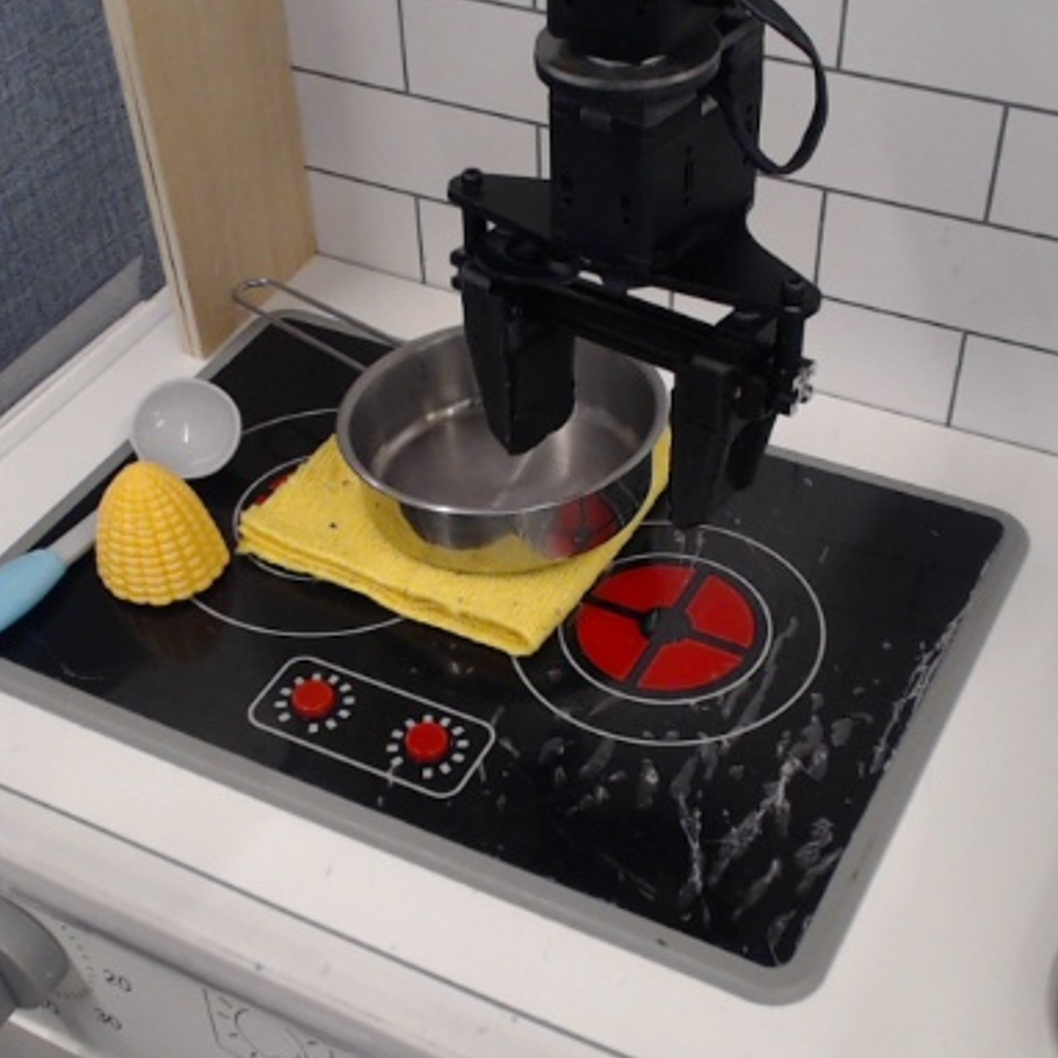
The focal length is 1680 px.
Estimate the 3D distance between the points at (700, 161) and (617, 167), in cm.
2.2
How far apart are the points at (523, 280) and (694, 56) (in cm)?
7.6
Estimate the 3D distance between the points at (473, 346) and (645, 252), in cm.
6.3
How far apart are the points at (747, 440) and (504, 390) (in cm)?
6.3
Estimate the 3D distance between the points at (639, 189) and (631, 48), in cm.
3.0
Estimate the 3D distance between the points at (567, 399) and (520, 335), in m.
0.034
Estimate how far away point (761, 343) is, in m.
0.381
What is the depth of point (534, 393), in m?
0.436
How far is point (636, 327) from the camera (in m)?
0.397
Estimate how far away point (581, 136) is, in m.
0.369
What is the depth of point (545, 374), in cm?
43.6
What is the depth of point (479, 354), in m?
0.424
